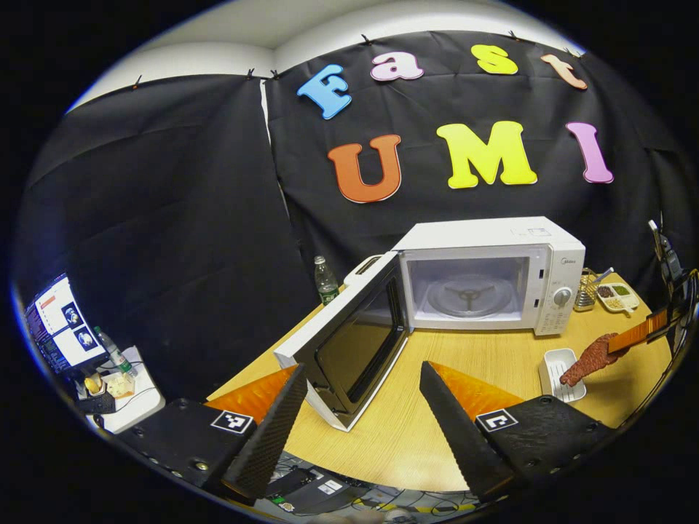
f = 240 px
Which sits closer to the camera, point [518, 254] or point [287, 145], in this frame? Point [518, 254] is closest.
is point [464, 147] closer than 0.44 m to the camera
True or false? false
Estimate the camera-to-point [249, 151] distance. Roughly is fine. The camera is 0.80 m from point [249, 151].
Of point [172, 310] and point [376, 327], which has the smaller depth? Point [376, 327], by the look of it.
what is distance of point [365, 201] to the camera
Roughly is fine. Roughly 0.85 m.
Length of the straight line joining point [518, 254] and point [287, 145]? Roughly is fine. Estimated: 0.96 m.
